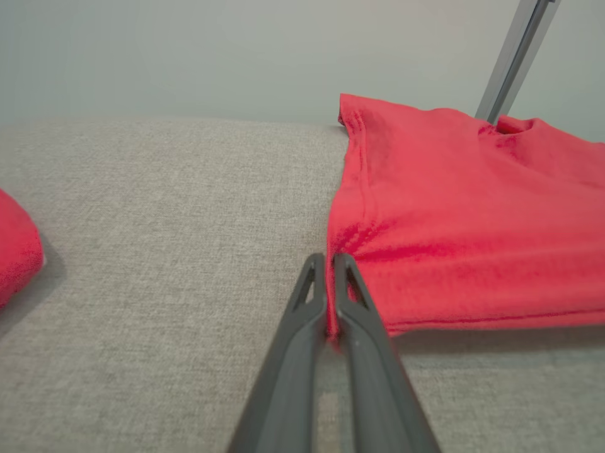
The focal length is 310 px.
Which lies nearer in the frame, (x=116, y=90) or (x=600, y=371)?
(x=600, y=371)

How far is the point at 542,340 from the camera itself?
0.379 ft

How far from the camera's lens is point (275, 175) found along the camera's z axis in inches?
8.07

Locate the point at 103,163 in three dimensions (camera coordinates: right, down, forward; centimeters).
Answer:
(-13.5, -4.3, 22.0)

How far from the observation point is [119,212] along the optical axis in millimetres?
176

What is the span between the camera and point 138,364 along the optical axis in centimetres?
11.6

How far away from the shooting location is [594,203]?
157 millimetres

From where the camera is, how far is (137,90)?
1.696ft

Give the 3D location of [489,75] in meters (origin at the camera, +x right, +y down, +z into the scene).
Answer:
(0.304, -0.247, 0.466)

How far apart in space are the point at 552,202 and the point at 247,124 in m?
0.23

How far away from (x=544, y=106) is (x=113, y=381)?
26.98 inches

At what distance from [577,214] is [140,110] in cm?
60.3

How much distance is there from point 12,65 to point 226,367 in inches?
25.79

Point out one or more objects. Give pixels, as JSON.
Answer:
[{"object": "red hem", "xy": [329, 296]}]

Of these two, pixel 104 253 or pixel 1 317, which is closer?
pixel 1 317

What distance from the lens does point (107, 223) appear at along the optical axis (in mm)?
170

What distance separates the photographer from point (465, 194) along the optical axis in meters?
0.17

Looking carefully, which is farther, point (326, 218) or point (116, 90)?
point (116, 90)
